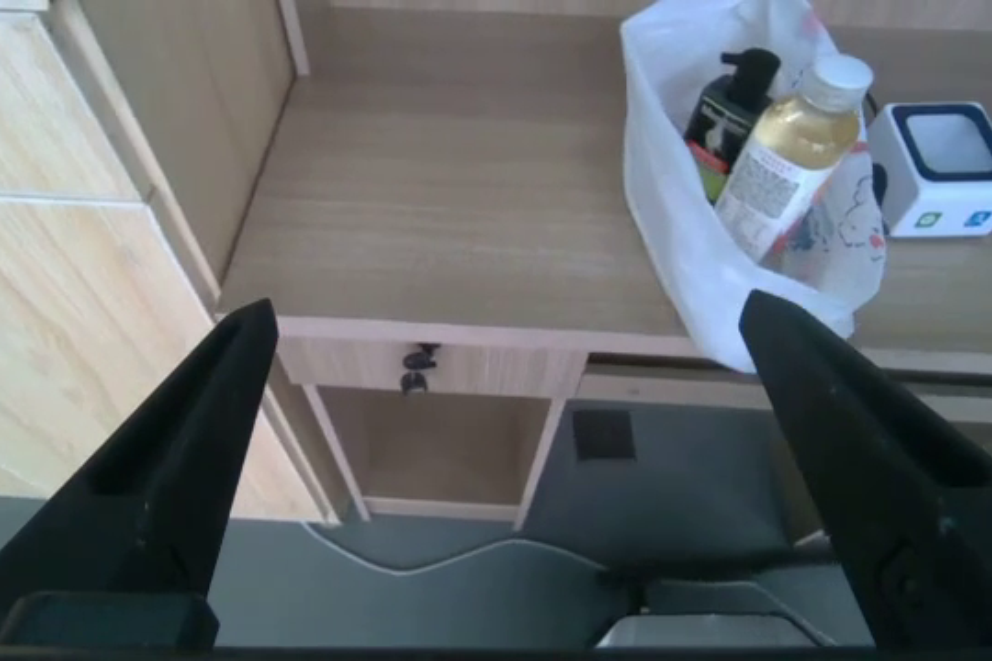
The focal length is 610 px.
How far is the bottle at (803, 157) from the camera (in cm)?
42.3
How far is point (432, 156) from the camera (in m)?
0.60
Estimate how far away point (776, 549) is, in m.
1.09
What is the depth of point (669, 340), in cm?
48.9
